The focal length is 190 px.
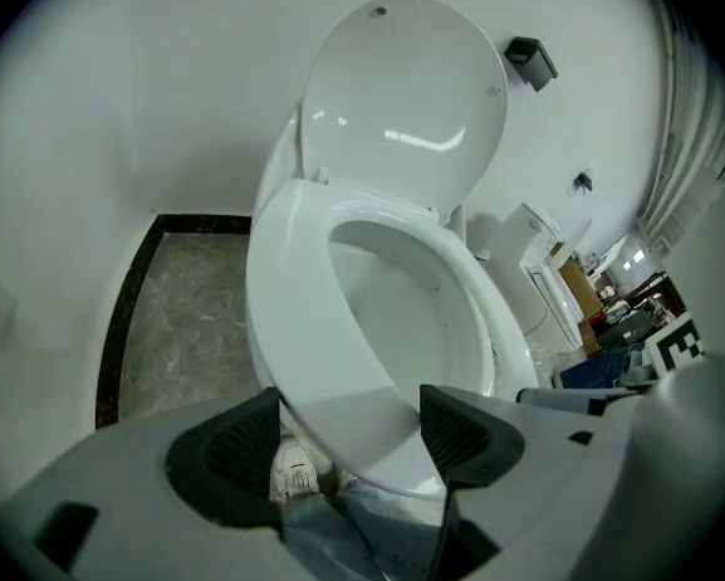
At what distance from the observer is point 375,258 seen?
40.3cm

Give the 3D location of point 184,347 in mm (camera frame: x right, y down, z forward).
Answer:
(-496, 158, 391)

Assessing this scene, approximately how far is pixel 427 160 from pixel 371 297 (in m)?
0.319

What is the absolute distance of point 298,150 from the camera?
0.257 m

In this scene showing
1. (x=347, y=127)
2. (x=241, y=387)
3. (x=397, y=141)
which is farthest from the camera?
(x=241, y=387)

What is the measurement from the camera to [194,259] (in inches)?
21.28

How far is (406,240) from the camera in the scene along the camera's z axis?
1.120 feet

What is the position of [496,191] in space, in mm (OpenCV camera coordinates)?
(714, -522, 837)

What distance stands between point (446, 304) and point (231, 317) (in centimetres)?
58.2

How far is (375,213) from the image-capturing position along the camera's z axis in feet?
0.974

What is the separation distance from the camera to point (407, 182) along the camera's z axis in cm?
34.2

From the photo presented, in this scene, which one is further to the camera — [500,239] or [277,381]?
[500,239]

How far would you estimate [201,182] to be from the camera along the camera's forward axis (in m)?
0.469

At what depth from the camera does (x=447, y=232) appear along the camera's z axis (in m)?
0.374

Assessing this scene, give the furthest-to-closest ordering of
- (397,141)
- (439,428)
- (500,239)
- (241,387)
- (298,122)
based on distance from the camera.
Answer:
(500,239), (241,387), (397,141), (298,122), (439,428)

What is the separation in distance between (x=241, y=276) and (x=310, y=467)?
0.614 meters

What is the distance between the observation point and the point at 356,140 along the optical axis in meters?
0.272

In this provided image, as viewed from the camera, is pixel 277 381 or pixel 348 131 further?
pixel 348 131

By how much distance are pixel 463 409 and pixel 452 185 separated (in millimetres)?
423

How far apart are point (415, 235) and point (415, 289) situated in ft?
0.422

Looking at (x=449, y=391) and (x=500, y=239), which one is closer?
(x=449, y=391)

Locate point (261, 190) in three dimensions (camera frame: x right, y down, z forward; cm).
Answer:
(-13.2, -13.5, 21.8)

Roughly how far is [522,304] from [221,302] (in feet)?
4.127
